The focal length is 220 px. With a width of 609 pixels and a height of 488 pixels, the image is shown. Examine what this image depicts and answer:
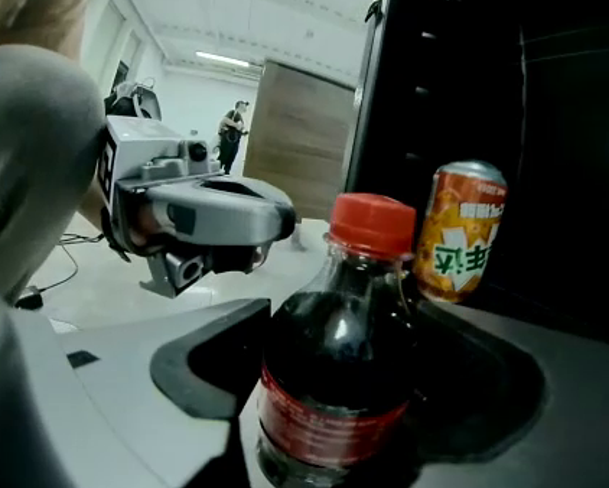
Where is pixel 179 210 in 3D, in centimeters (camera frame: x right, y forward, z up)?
(-8.4, 13.9, 1.9)

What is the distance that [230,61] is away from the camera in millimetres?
4367

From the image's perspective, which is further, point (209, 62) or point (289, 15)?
point (209, 62)

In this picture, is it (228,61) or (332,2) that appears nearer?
(332,2)

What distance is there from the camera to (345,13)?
2.10 m

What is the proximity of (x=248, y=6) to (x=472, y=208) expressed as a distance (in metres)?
4.56

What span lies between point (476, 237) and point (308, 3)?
4029 millimetres

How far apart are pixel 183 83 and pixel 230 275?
692.2 centimetres

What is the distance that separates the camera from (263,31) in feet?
9.88

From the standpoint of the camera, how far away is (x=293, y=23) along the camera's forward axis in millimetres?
2646

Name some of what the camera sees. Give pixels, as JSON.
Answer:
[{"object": "bottle", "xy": [336, 355]}]

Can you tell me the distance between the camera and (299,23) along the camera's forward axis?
2.60 meters

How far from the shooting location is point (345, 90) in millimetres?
722

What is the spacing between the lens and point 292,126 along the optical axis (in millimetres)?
734

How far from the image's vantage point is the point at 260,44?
3532 millimetres

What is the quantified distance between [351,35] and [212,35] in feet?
10.39

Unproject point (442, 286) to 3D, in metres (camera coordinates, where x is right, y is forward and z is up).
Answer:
(0.109, 0.157, -0.039)

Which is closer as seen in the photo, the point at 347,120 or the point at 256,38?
the point at 347,120
